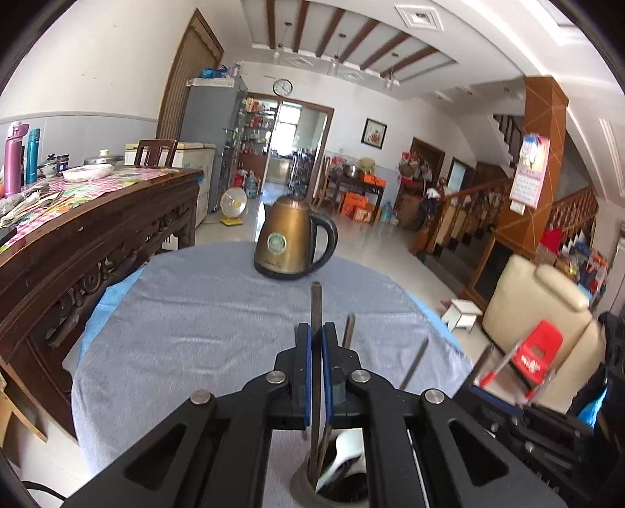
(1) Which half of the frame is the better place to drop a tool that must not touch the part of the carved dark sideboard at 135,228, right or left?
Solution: Right.
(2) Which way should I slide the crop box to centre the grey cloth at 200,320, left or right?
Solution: Left.
